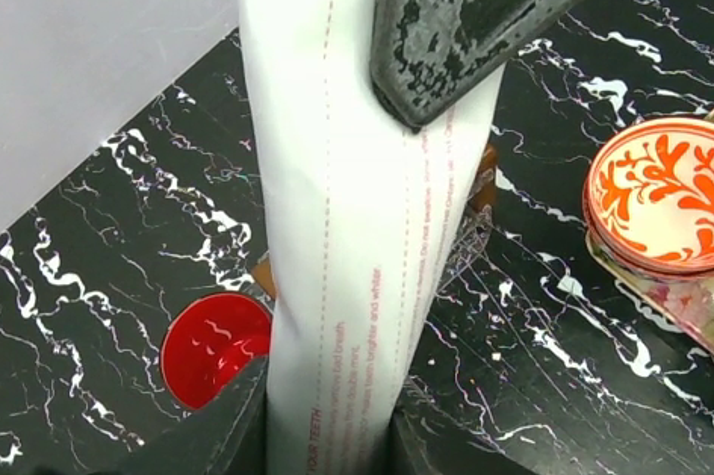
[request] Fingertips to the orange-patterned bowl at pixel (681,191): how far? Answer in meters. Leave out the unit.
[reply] 0.392
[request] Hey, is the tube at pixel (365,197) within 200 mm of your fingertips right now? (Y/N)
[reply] Y.
